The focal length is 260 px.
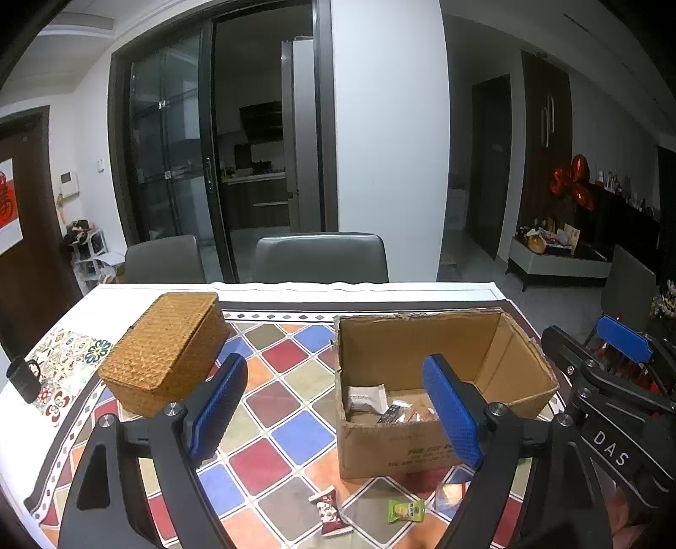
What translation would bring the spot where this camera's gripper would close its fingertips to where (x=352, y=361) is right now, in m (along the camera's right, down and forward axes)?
(0.023, 0.063, 0.205)

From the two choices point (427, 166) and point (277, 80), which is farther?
point (277, 80)

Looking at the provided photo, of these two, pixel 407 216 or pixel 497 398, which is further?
pixel 407 216

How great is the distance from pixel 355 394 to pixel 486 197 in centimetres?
316.0

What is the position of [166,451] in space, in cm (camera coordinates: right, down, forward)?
(-5.0, 4.9, 5.4)

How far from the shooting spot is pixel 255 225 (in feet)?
11.011

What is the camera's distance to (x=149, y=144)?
121.2 cm

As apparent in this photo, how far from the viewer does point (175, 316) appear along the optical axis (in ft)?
1.343

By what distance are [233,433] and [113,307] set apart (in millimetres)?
645

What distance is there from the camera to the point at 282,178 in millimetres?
3041

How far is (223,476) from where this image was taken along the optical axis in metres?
0.251

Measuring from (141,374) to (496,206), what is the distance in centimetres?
314.9

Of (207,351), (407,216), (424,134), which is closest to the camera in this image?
(207,351)

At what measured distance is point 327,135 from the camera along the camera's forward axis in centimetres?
113.1

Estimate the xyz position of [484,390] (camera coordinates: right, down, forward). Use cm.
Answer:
(23.2, 15.8, 33.2)

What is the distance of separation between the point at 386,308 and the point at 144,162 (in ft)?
5.980

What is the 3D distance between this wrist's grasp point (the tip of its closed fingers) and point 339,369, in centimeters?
10.9

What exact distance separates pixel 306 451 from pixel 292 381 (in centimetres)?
12.9

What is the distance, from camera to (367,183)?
1.248 metres

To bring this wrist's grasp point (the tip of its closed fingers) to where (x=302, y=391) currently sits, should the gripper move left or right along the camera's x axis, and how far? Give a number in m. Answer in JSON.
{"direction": "left", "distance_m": 0.050}

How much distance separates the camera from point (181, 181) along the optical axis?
1.364 m

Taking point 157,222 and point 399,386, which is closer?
point 399,386

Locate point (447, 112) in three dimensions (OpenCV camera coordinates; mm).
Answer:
(574, -892, 1020)

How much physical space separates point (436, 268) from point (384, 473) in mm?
1385

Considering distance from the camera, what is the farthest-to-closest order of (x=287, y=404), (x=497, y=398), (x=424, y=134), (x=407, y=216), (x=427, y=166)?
(x=407, y=216)
(x=427, y=166)
(x=424, y=134)
(x=287, y=404)
(x=497, y=398)

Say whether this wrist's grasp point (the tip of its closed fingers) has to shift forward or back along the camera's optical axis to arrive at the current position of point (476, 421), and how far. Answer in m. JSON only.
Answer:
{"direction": "back", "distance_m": 0.060}

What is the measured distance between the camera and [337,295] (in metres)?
0.630
